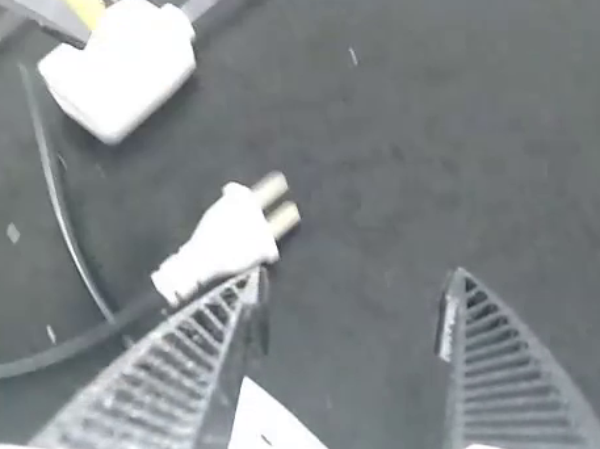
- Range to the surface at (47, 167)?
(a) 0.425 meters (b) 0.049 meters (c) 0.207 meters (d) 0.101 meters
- c
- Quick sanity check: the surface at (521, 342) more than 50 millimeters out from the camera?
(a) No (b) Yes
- b
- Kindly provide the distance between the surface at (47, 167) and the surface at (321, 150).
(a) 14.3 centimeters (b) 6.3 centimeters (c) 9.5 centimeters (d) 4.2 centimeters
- c
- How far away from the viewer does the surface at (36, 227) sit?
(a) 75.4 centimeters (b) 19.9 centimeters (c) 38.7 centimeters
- b
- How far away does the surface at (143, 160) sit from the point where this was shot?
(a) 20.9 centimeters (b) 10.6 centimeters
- a
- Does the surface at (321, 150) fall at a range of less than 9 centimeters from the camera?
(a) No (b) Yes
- a
